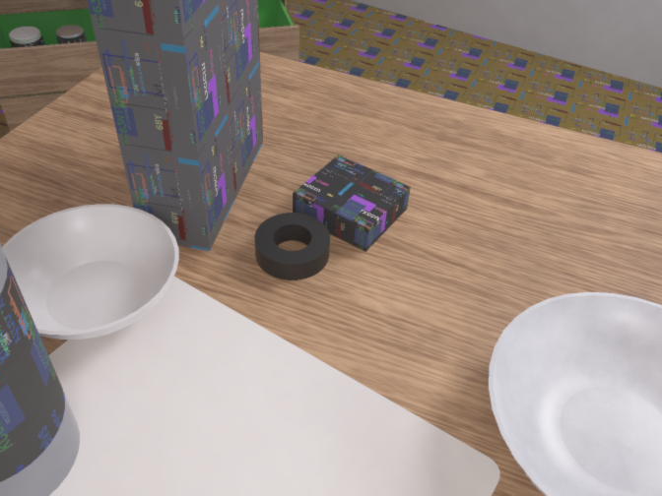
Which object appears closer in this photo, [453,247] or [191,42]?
[191,42]

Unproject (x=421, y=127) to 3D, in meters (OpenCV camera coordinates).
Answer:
(0.097, -0.130, 0.702)

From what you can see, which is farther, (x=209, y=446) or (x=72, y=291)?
(x=72, y=291)

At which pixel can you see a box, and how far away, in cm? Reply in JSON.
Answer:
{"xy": [352, 201], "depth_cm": 56.5}

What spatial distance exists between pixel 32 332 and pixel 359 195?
0.996ft

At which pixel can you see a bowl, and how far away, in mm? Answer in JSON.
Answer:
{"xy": [631, 403], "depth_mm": 457}

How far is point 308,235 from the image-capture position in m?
0.553

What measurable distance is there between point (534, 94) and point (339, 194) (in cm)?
209.2

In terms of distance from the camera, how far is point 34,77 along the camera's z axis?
174.4cm

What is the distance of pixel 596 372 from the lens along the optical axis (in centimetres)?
47.3

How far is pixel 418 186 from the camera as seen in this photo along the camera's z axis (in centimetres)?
62.9

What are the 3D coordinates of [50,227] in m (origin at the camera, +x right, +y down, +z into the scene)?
(-0.223, -0.016, 0.521)

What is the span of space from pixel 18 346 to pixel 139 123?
0.203 m

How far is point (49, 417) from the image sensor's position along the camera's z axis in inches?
14.64

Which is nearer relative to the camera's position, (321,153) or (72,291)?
(72,291)

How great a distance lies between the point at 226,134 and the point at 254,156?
0.104 m

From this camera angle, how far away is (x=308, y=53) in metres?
2.602

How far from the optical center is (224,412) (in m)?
0.442

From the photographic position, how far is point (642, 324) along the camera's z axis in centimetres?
47.7
